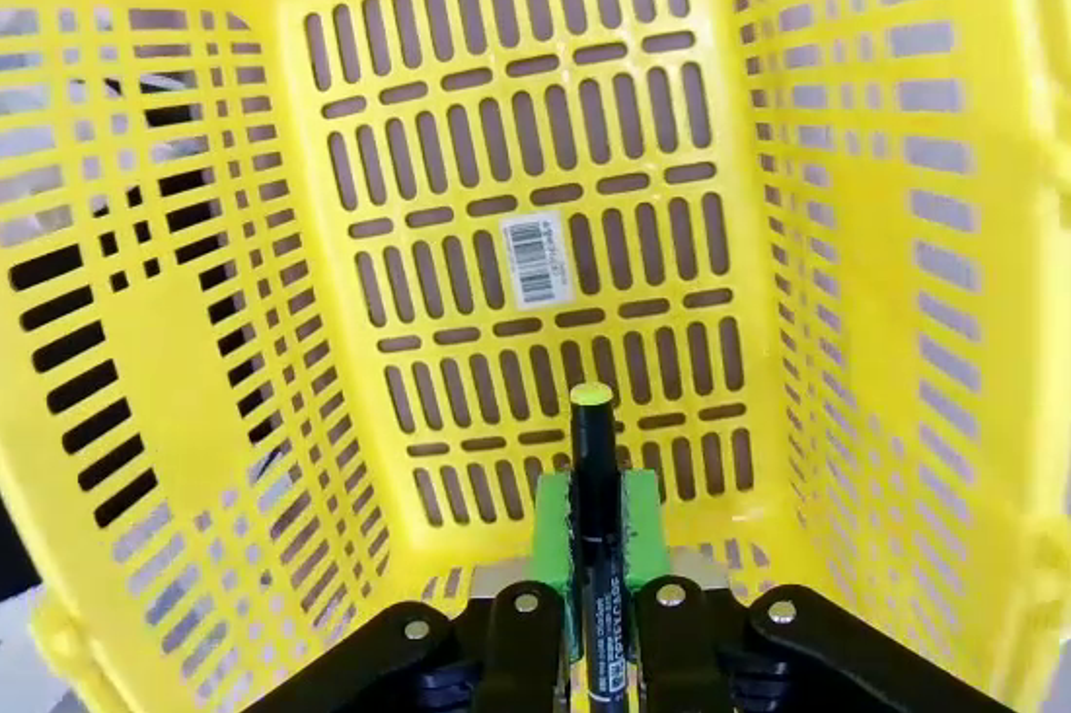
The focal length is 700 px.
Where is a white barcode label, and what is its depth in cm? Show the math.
Location: (534, 236)
Opposite edges: (529, 215), (547, 305)
Span in the image = √((547 - 529)² + (305 - 215)²) = 92 px
Real span ≈ 3.9 cm
Depth = focal length · real span / span in the image = 700 · 3.9 / 92 = 29.7 cm
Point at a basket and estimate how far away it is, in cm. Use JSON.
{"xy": [374, 139], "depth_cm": 28.5}
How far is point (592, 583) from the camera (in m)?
0.132
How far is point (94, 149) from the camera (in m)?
0.175
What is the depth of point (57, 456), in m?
0.151
